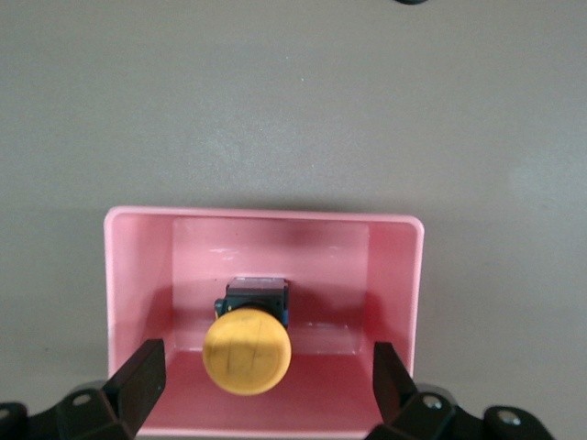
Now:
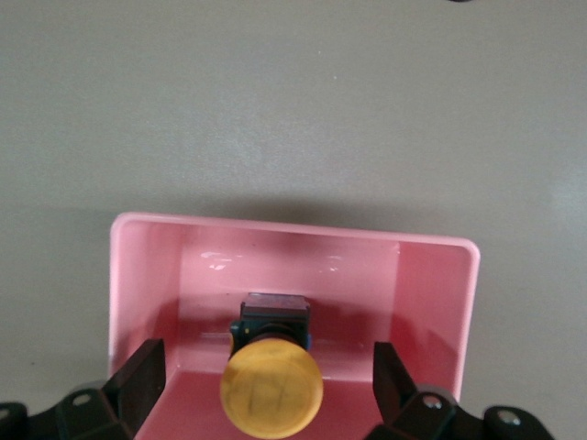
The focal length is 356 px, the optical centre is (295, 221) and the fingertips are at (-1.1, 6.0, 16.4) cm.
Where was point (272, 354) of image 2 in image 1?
[244, 321]
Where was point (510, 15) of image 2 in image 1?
[459, 13]
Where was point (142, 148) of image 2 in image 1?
[133, 152]
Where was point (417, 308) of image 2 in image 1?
[383, 283]
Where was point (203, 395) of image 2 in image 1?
[197, 370]
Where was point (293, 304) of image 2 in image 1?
[273, 285]
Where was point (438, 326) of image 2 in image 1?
[398, 297]
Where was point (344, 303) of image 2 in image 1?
[322, 284]
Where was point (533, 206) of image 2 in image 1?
[491, 187]
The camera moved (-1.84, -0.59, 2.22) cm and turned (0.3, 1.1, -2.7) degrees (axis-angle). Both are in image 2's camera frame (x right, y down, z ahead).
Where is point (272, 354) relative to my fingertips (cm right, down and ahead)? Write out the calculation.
Match in image 1: (244, 321)
Lens distortion: small
Without the rotation = (244, 321) rotated by (-0.3, -1.1, 2.7) degrees = (232, 321)
Shift in x = 232 - 272 = -40 px
Pixels from centre = 232 - 295 = -63 px
Depth = (focal length * move right - pixels from centre * move ahead) / shift = (356 * (-1.84) - (-63) * 2.22) / (-40) = (-655.04 - (-139.86)) / (-40) = -515.18 / (-40) = 12.9 cm
Right of the camera = (x - centre x) * depth / focal length = (272 - 295) * 12.9 / 356 = -0.8 cm
Down from the camera = (y - centre y) * depth / focal length = (354 - 221) * 12.9 / 356 = 4.8 cm
From the fingertips = (right, down, depth) - fingertips = (-0.8, 4.8, 12.9) - (-1.1, 6.0, 16.4) = (0.3, -1.2, -3.5) cm
Is that point where the fingertips would close? maybe
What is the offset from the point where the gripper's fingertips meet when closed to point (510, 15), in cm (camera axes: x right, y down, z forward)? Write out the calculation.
Match in image 1: (459, 13)
Lens distortion: small
Without the rotation = (459, 13) rotated by (-0.3, -1.1, 2.7) degrees = (460, 25)
Shift in x = 460 - 510 = -50 px
Pixels from centre = 460 - 295 = 165 px
Depth = (focal length * move right - pixels from centre * move ahead) / shift = (356 * (-1.84) - 165 * 2.22) / (-50) = (-655.04 - 366.3) / (-50) = -1021.34 / (-50) = 20.4 cm
Right of the camera ≈ 12.5 cm
Down from the camera ≈ -12.0 cm
From the fingertips = (right, down, depth) - fingertips = (12.5, -12.0, 20.4) - (-1.1, 6.0, 16.4) = (13.6, -18.0, 4.0) cm
Is that point where the fingertips would close? no
